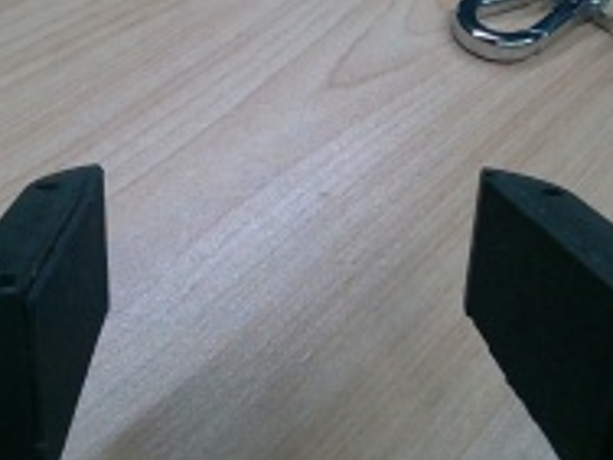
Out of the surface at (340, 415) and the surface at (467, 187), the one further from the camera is the surface at (467, 187).
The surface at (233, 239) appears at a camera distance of 5.6 inches.
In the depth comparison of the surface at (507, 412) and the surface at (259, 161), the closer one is the surface at (507, 412).
